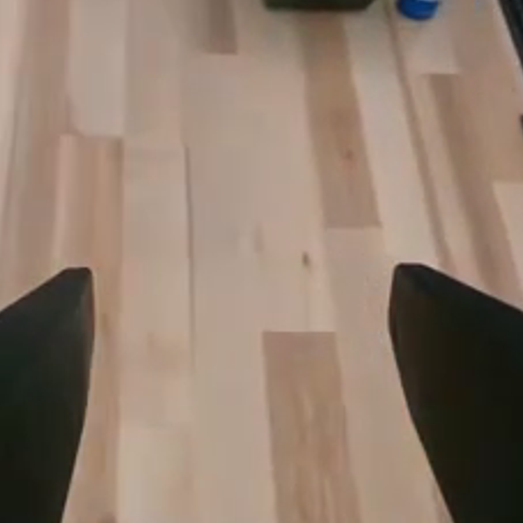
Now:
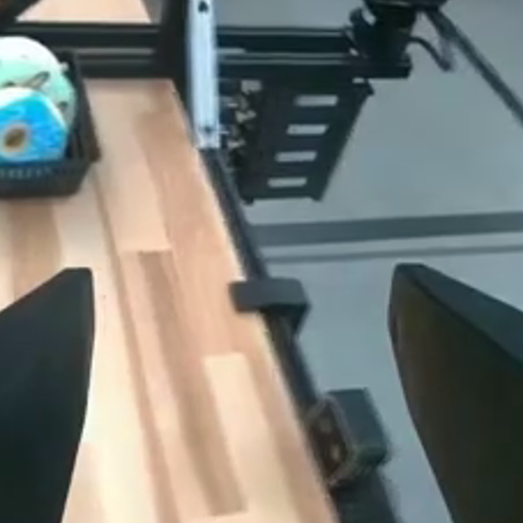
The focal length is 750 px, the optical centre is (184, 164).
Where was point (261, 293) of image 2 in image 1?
out of view
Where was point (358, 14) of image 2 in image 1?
out of view
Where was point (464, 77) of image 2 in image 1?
out of view
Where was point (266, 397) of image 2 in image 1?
out of view
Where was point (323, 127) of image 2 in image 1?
out of view
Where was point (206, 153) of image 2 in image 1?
out of view
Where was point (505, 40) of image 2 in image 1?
out of view
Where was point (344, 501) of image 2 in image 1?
out of view
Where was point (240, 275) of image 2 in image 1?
out of view
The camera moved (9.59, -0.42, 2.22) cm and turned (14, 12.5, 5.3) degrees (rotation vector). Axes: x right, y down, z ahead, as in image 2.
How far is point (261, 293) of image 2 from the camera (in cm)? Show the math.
Same point in image 1: out of view, so can't triangulate
Estimated depth ~ 58.1 cm
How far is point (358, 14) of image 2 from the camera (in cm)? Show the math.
Same point in image 1: out of view, so can't triangulate
Estimated depth ~ 86.4 cm
